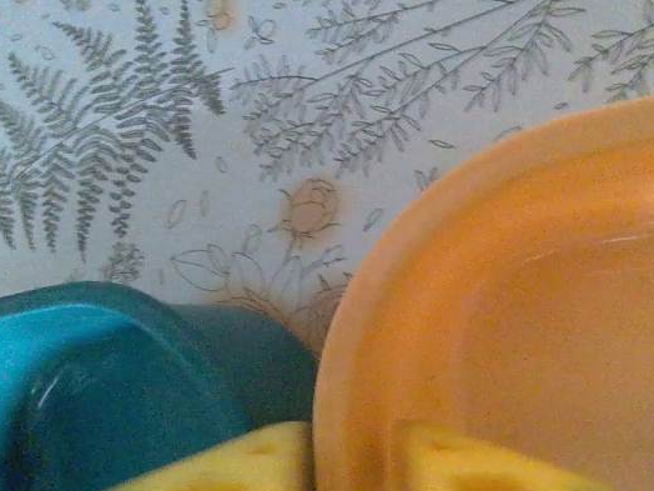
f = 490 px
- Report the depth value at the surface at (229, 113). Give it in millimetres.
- about 175 millimetres
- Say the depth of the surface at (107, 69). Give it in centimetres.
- about 19.9 centimetres
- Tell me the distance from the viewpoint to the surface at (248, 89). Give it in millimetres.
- about 172 millimetres
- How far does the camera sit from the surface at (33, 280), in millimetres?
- about 214 millimetres
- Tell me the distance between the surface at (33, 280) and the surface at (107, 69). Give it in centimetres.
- about 9.6 centimetres
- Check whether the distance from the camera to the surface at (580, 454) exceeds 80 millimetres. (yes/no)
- yes
